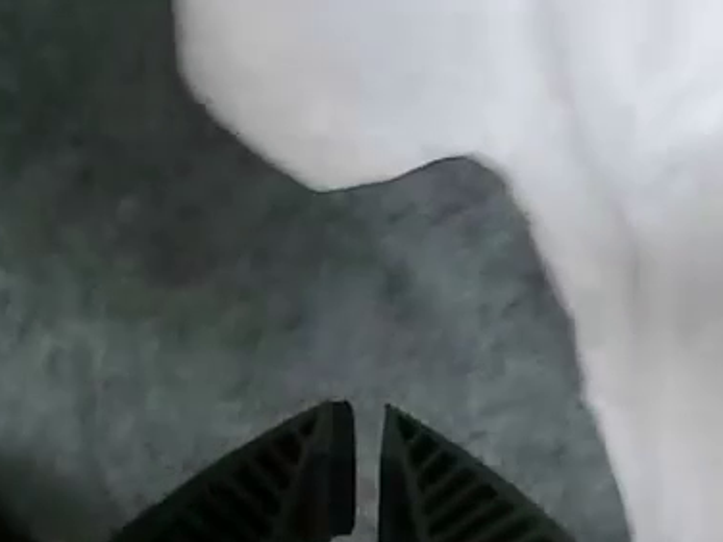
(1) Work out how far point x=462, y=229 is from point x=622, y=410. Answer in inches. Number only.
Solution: 2.5
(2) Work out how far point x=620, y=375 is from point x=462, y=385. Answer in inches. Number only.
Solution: 1.5
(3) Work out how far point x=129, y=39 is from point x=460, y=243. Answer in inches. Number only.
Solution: 3.1
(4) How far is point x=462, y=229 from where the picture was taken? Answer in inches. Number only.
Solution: 7.3
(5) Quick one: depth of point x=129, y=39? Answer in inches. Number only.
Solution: 6.8
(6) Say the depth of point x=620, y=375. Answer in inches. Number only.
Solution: 7.9
